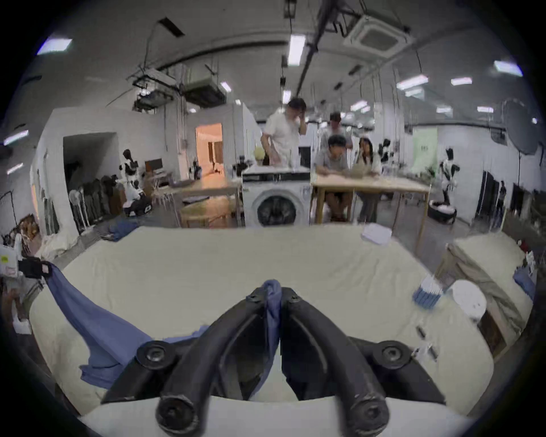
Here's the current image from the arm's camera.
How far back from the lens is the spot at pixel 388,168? 314.6 cm
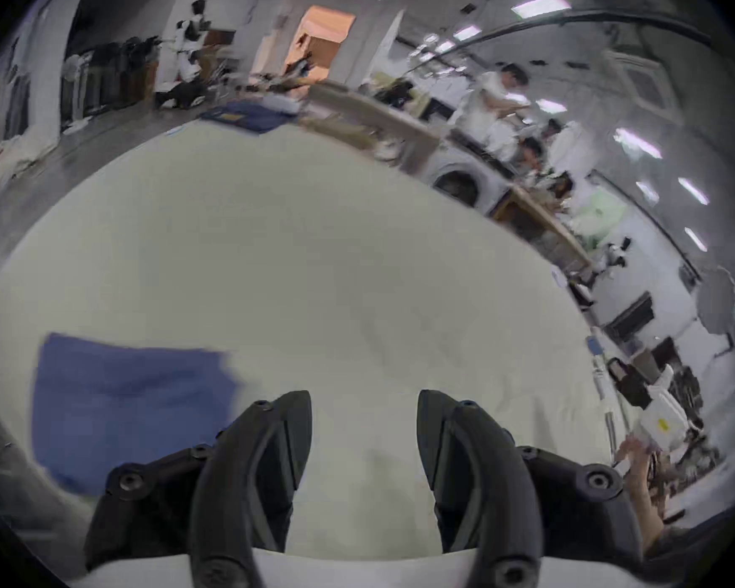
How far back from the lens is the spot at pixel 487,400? 34.3 cm
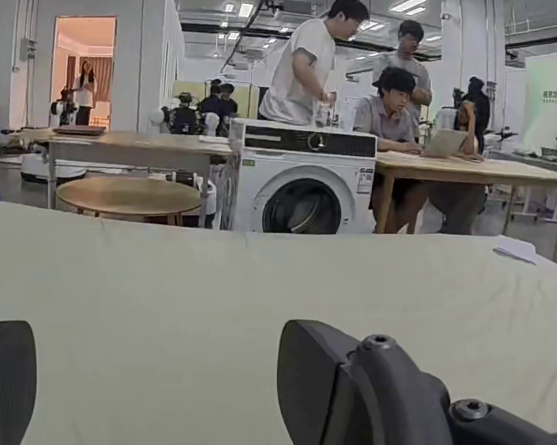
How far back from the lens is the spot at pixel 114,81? 544.5 cm
